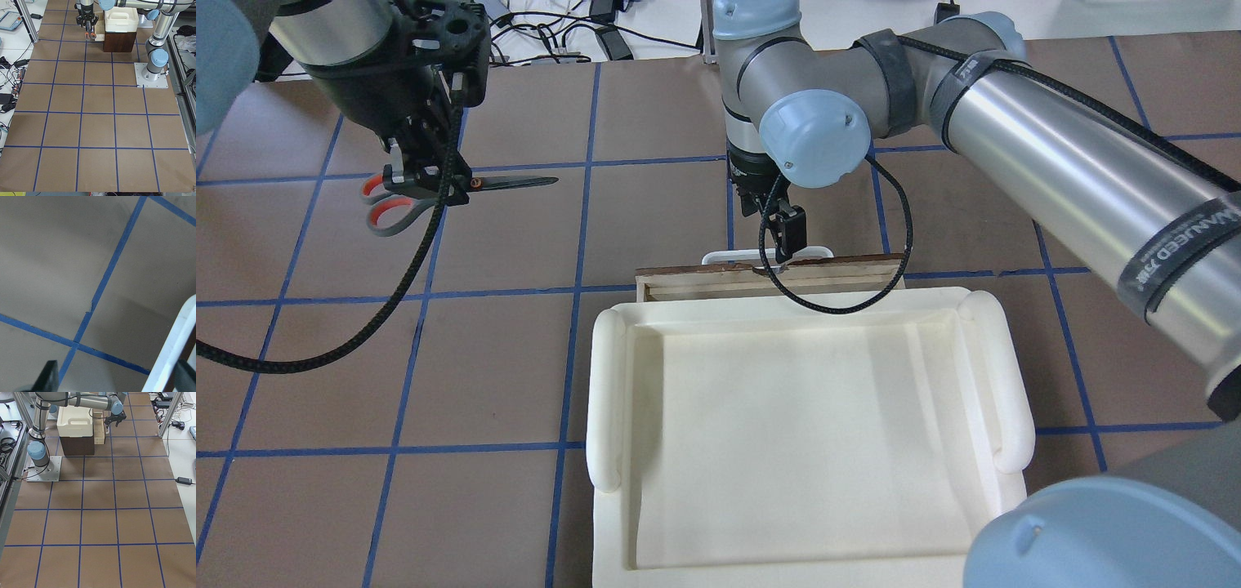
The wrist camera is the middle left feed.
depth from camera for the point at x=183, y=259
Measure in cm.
about 29.1 cm
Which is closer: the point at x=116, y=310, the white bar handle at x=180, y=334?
the white bar handle at x=180, y=334
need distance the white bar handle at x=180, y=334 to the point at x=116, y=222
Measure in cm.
about 18.2 cm
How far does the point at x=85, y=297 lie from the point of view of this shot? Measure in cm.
about 27.6 cm
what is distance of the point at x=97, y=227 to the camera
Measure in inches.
about 10.4 in
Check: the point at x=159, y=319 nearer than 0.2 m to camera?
no
